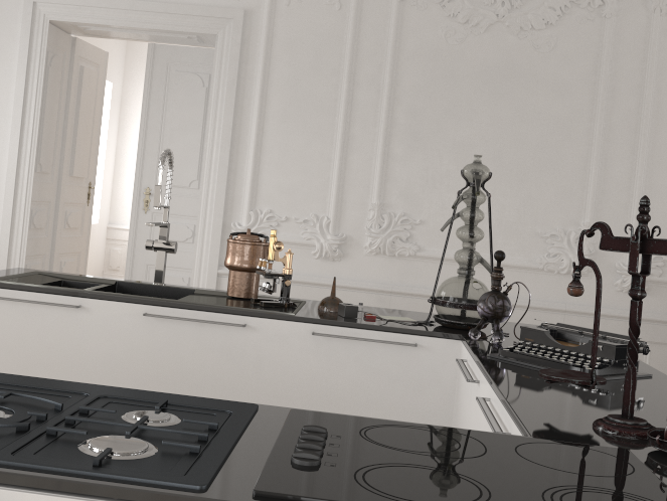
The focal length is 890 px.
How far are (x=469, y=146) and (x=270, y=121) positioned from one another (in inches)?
54.1

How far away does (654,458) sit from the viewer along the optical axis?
64.9 inches

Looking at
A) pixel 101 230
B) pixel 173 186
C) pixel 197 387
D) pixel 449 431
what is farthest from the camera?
pixel 101 230

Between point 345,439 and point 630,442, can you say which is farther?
point 630,442

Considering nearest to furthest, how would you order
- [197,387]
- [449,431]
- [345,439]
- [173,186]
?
[345,439] < [449,431] < [197,387] < [173,186]

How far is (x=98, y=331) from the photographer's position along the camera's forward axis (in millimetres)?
3232

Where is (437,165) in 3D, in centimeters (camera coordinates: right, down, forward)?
(70, -58, 605)

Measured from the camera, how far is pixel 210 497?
3.83 feet

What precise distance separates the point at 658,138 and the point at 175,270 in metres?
3.57

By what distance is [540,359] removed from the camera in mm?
2575

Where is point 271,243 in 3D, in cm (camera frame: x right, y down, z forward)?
(-24, -3, 344)

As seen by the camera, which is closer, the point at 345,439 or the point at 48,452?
the point at 48,452

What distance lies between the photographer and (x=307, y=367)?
3.20m

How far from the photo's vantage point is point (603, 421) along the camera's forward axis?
6.08ft

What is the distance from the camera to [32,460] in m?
1.22

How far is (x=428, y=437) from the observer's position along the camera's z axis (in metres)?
1.59

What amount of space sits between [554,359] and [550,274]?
141 inches

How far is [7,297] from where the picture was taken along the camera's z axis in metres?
3.25

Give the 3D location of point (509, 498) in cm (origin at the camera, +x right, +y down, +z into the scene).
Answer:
(25, 35, 128)

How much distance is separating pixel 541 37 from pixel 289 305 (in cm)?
340

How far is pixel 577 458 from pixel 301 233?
4.62 m

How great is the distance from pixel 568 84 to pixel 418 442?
489 centimetres

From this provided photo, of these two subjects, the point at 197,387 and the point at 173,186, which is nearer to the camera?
the point at 197,387
